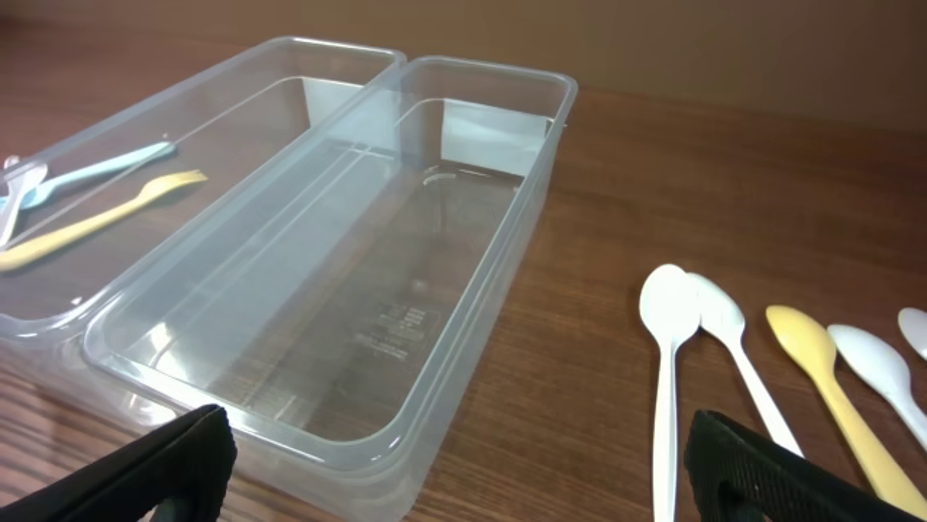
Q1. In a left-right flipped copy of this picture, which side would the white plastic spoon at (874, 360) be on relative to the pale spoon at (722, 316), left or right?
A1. left

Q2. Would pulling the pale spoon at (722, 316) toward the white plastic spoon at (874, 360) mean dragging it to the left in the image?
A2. no

